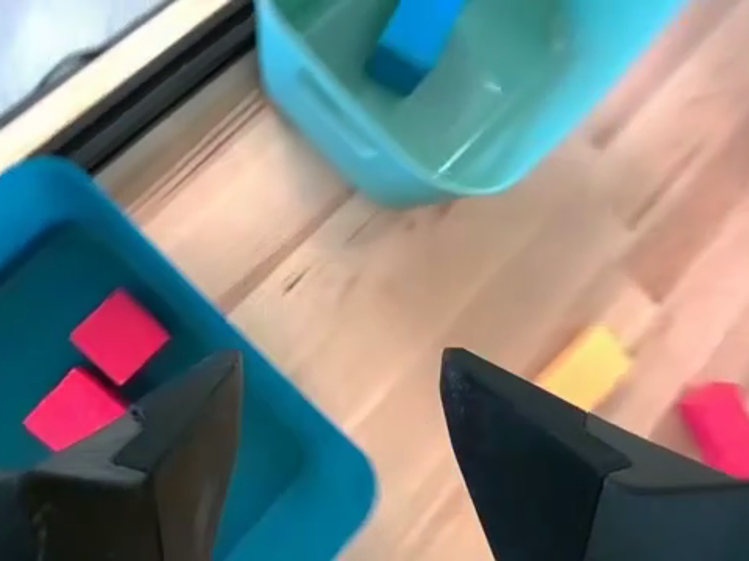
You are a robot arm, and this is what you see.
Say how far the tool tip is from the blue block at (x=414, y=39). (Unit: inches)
About 8.2 inches from the blue block at (x=414, y=39).

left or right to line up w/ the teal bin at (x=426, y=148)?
Right, I think.

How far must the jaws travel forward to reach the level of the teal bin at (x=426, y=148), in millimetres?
194 millimetres more.

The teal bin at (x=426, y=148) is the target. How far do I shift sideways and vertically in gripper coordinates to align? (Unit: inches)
Aligning the claw with the teal bin at (x=426, y=148) in the gripper's frame takes 2.3 inches right and 1.2 inches up.

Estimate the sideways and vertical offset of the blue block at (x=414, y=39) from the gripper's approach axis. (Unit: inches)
Move the gripper 1.7 inches right and 3.4 inches up.

